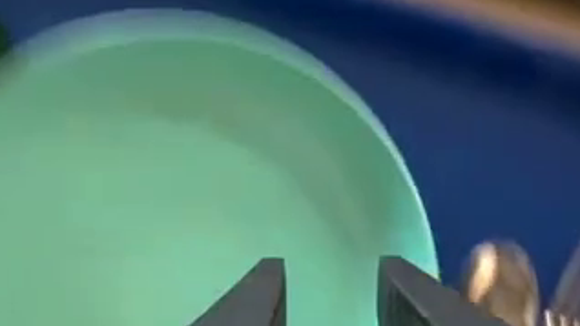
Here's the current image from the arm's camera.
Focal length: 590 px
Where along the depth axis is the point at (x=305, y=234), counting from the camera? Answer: 28.9 cm
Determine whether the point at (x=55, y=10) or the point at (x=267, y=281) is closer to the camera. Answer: the point at (x=267, y=281)
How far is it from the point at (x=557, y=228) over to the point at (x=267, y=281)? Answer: 24.5 cm
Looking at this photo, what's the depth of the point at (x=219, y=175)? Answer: 29.8 cm
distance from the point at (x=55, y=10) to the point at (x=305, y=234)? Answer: 19.2 cm
